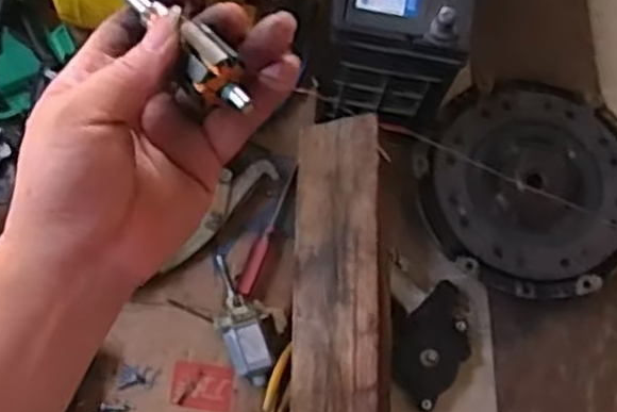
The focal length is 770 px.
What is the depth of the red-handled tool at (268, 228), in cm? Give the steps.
Opposite edges: (296, 168), (239, 296)
Physical span across the line of sight ≈ 15.0 cm
Span in the image = √((296 − 239)² + (296 − 168)²) = 140 px
Depth = focal length × physical span / span in the image = 770 × 15.0 / 140 = 82.5 cm
